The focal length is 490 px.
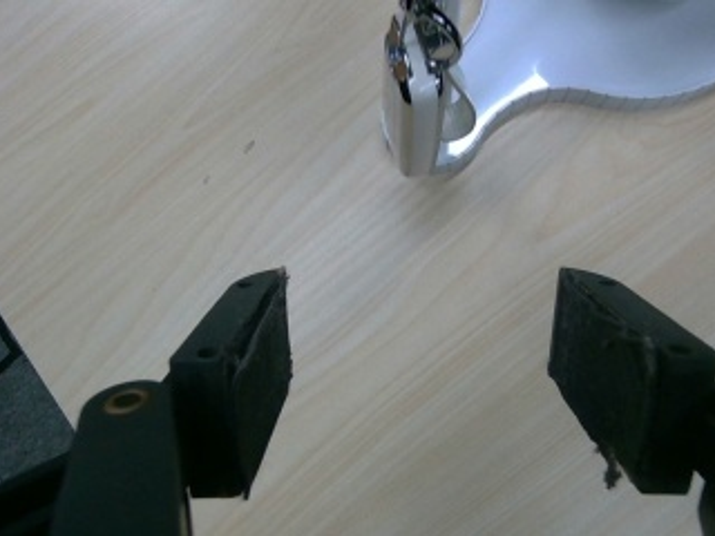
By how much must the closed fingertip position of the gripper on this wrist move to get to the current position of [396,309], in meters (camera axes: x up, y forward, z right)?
(-0.016, 0.161, 0.006)

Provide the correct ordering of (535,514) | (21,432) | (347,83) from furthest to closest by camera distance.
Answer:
1. (21,432)
2. (347,83)
3. (535,514)

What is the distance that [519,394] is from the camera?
0.850 ft

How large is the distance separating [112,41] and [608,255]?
13.04 inches

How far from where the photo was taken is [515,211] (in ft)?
0.879

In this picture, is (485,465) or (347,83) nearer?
(485,465)

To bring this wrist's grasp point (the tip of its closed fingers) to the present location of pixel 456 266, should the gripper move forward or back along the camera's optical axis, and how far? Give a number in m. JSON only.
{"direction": "forward", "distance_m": 0.158}

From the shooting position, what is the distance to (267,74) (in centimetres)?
29.9

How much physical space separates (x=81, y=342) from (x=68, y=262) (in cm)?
5.1

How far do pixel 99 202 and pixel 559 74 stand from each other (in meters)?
0.283

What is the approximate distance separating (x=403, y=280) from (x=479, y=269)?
0.141 ft

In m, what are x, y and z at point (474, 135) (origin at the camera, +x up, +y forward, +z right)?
(0.072, 0.261, 0.064)

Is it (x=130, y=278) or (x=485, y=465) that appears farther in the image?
(x=130, y=278)

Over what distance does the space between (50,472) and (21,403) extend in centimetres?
123.0

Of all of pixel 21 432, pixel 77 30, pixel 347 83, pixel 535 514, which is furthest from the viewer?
pixel 21 432

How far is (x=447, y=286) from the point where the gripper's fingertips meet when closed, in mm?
162

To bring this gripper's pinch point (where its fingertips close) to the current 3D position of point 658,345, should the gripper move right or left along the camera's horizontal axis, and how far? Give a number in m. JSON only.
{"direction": "right", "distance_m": 0.028}

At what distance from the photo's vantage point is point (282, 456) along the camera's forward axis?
10.92 inches

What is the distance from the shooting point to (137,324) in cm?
29.8

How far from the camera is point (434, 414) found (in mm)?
266

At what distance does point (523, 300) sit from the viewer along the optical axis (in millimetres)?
263

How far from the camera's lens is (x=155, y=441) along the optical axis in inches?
2.42

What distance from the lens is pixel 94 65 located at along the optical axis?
0.319m

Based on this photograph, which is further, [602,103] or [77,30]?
[77,30]

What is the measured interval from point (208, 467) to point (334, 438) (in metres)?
0.210

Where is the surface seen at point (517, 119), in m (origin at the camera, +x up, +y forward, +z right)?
(0.085, 0.272, 0.092)

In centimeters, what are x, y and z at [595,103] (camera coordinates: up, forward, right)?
(9.3, 26.6, 13.4)
